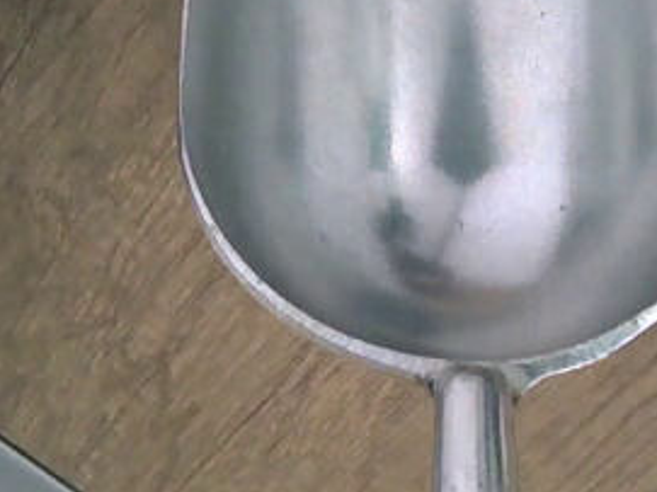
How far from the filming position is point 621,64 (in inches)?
3.75

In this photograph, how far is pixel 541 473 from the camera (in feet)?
0.922

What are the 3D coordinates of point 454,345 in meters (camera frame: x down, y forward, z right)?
(0.009, 0.084, 0.011)

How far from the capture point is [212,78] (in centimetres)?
10.0

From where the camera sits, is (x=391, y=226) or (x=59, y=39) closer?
(x=391, y=226)

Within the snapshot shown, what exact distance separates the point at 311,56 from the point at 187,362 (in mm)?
218

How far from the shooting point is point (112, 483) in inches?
13.61

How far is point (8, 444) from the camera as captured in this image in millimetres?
358

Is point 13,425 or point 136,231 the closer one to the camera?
point 136,231

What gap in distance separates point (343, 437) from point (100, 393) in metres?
0.085

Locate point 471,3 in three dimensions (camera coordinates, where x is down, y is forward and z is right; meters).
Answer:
(-0.026, 0.103, 0.016)

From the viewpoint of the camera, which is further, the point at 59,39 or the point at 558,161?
the point at 59,39

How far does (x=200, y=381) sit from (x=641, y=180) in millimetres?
239

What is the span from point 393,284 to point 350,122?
0.063 feet

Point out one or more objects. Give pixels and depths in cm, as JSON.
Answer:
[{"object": "metal scoop", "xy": [469, 1], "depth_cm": 10.3}]

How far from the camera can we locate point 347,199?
0.098 meters

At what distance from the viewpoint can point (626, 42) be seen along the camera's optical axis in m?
0.096

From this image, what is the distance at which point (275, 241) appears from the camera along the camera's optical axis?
0.307 ft
